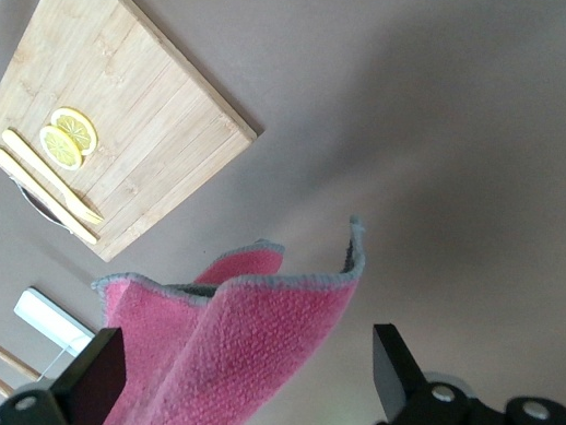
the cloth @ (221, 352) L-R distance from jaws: 1.1 centimetres to the left
